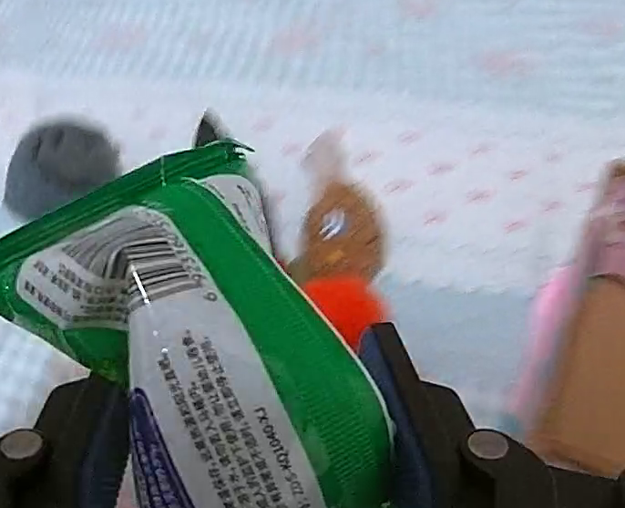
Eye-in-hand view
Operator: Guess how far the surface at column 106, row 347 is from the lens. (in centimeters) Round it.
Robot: About 11 centimeters from the camera.
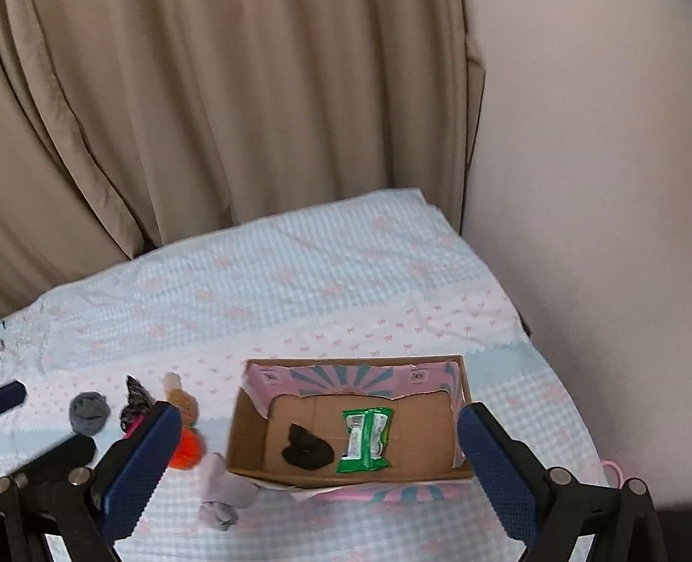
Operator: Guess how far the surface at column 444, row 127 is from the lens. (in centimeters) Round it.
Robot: About 86 centimeters from the camera.
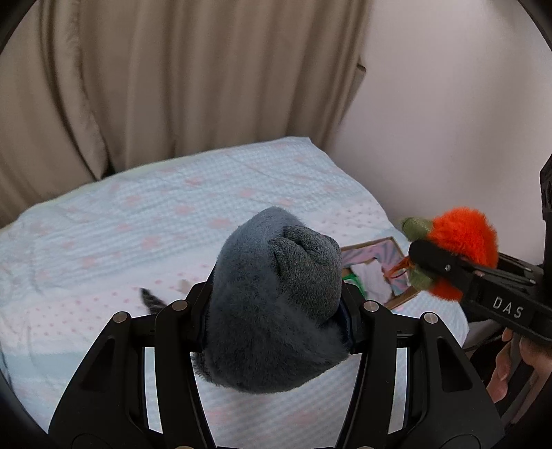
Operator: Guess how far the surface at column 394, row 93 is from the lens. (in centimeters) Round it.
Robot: About 64 centimeters from the camera.
